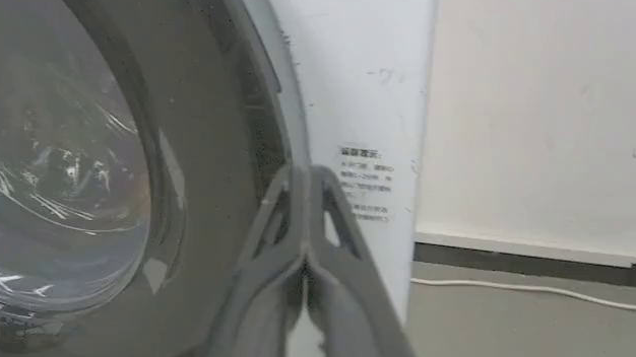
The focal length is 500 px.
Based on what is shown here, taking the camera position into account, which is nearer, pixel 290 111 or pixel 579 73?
pixel 290 111

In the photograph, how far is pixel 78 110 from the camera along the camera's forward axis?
1.073 feet

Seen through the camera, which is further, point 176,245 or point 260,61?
point 176,245

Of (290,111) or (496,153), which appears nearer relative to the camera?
(290,111)

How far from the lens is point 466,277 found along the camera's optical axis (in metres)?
0.919

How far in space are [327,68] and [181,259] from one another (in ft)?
0.441

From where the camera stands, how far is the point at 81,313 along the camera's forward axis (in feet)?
1.177

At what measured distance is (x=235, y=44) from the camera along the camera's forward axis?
210mm

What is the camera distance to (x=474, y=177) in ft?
2.823

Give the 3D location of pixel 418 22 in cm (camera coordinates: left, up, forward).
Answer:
(-4.7, 7.4, 23.6)

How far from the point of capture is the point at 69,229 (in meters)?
0.380

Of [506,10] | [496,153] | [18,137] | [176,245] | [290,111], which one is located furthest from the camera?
[496,153]

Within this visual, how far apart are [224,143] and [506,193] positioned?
723 mm

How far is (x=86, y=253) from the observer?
0.375m

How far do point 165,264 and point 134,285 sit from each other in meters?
0.043

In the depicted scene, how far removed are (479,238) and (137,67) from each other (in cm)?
78.8

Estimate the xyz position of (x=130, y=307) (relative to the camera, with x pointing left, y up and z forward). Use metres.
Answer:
(0.125, -0.086, 0.328)

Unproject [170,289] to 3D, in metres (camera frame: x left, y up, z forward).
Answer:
(0.089, -0.067, 0.299)

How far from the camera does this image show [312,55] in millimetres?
254

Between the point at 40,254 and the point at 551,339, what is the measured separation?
2.414 ft

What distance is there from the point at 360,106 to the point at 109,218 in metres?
0.212

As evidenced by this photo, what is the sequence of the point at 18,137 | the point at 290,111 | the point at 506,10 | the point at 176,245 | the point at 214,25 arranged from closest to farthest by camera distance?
1. the point at 214,25
2. the point at 290,111
3. the point at 176,245
4. the point at 18,137
5. the point at 506,10

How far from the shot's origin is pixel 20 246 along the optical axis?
39.8 cm
